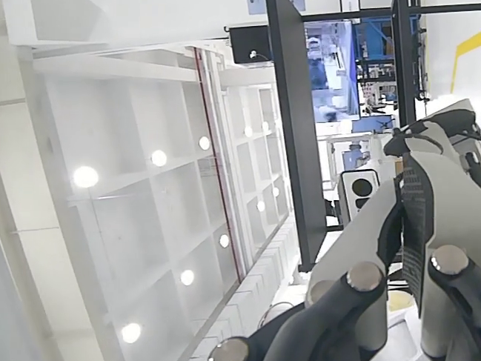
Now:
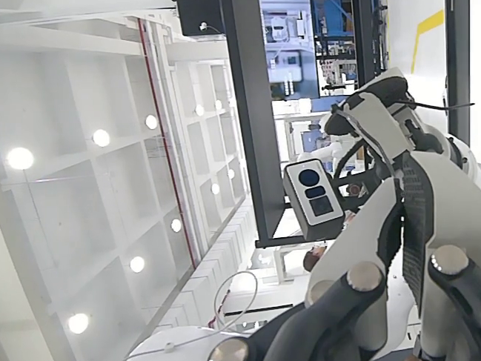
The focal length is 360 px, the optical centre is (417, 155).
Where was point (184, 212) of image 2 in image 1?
[231, 228]
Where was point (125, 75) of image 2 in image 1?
[182, 100]
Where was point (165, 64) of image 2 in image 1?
[218, 89]
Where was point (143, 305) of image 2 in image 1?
[191, 316]
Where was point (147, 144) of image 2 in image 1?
[200, 164]
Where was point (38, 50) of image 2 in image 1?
[104, 77]
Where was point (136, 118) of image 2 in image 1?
[191, 140]
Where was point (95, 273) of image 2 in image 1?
[149, 286]
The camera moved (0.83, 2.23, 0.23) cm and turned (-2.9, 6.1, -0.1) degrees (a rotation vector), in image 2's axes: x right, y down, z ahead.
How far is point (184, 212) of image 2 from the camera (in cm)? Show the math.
Same point in image 1: (231, 228)
Lens distortion: small
Corrected for the turn = (231, 228) rotated by (2.9, -6.1, 0.1) degrees = (181, 213)
Shift in x = 181 - 184 = -3 px, too small to triangulate
Estimated depth ≈ 439.1 cm
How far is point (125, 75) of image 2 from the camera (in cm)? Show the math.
Same point in image 1: (182, 100)
Lens distortion: too large to triangulate
Estimated depth ≈ 385.2 cm
